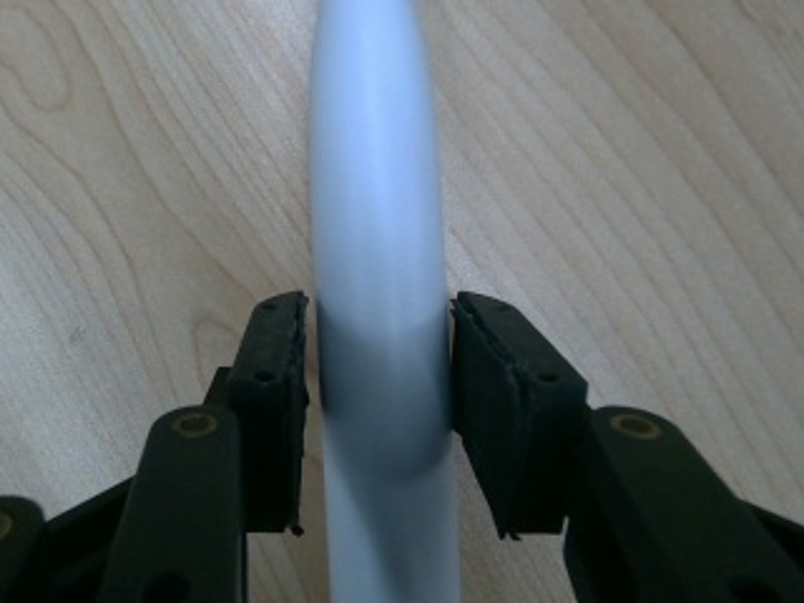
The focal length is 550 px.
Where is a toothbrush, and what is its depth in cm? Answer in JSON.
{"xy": [373, 146], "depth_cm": 8.6}
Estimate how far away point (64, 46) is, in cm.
11.5
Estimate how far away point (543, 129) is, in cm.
11.4
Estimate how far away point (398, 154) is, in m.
0.09
